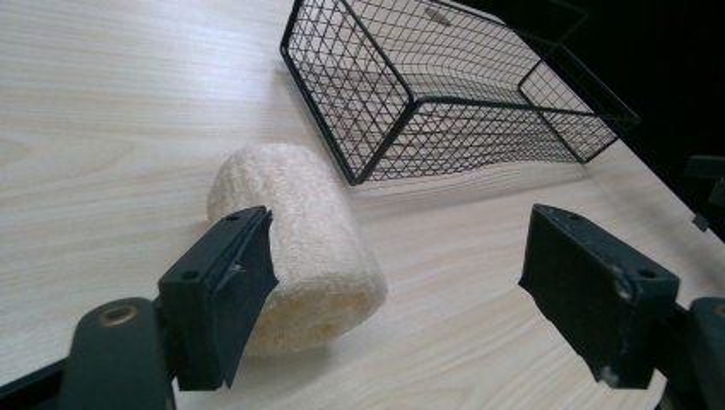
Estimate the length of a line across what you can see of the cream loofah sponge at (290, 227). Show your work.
Real size: about 8.7 cm
Opposite edges: (268, 144), (322, 342)
Size in pixels = sqrt((322 - 268)^2 + (342 - 144)^2) = 205 px
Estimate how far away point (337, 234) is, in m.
0.14
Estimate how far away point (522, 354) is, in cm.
23.2
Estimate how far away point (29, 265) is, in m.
0.14
